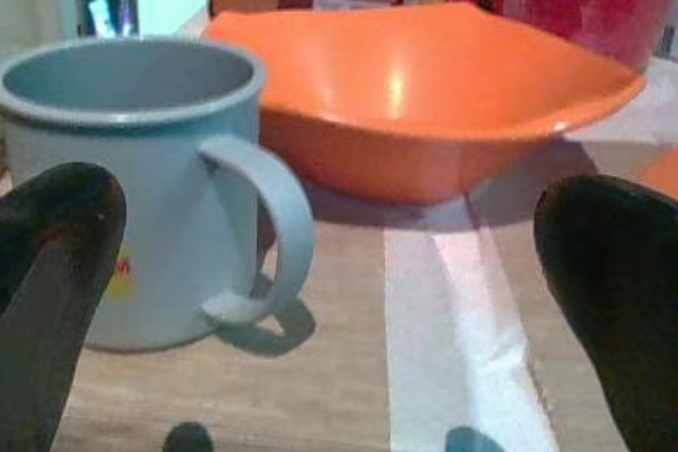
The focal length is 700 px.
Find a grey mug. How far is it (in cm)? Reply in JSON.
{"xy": [139, 184], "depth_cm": 19.0}
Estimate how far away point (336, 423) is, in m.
0.194
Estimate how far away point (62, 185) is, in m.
0.090
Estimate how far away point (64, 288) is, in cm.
8.1
